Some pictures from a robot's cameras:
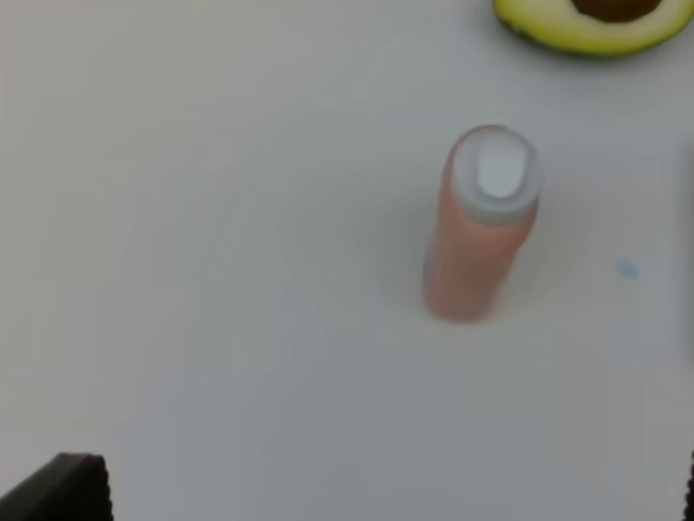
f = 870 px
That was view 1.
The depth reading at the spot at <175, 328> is 35.6 cm.
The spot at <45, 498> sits 10.3 cm from the camera.
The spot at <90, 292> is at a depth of 36.0 cm.
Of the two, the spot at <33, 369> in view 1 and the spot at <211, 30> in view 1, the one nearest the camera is the spot at <33, 369> in view 1.
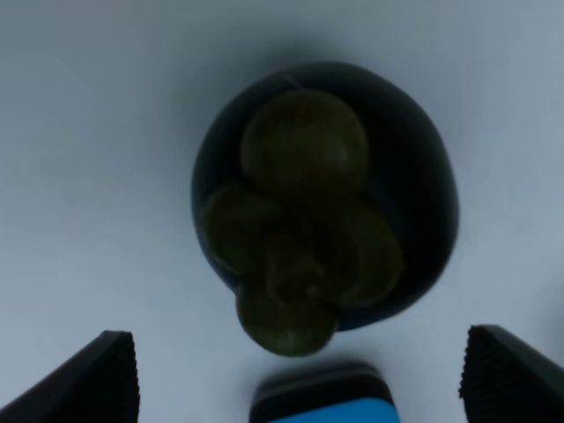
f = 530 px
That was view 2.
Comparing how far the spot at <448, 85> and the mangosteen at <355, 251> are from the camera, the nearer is the mangosteen at <355, 251>.
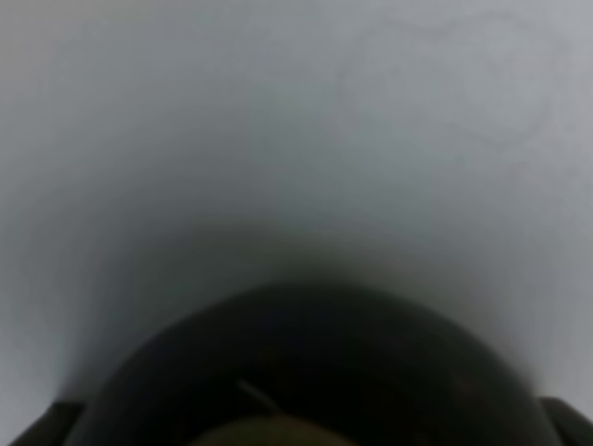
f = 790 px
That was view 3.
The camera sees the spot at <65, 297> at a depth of 9.9 cm.
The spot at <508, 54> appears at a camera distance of 9.2 cm.
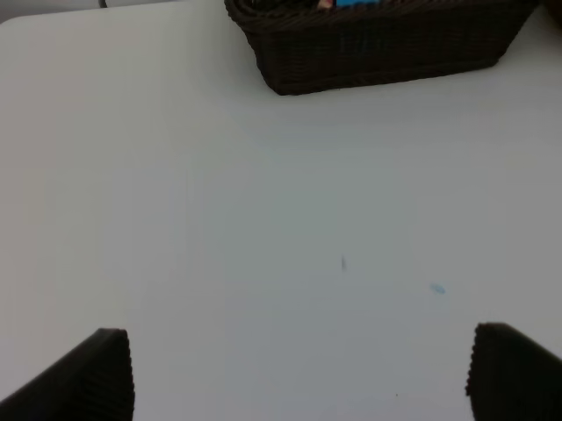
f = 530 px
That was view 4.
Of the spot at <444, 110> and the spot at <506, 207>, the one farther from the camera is the spot at <444, 110>.
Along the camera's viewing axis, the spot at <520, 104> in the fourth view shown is 47.4 cm out.
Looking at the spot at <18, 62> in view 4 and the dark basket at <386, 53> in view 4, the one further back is the spot at <18, 62> in view 4.
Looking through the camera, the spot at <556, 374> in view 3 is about 10.8 cm away.
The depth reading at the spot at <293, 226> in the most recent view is 40.7 cm.
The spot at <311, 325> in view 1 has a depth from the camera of 35.9 cm.
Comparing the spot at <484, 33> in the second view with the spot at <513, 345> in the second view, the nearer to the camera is the spot at <513, 345> in the second view.
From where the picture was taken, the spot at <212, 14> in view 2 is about 12.9 cm away.
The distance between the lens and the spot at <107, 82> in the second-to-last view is 9.0 cm.
